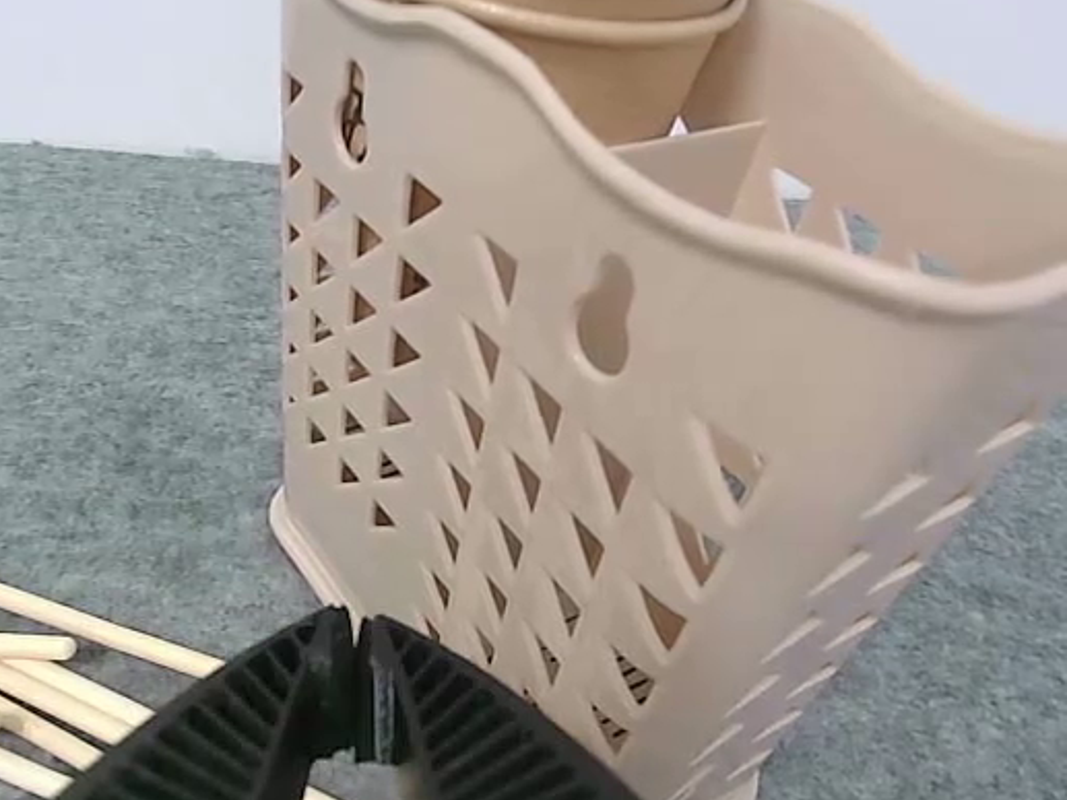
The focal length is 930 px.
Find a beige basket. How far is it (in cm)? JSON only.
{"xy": [634, 438], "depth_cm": 12.7}
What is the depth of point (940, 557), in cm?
29.0
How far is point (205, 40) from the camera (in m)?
0.393
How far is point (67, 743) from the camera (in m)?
0.205
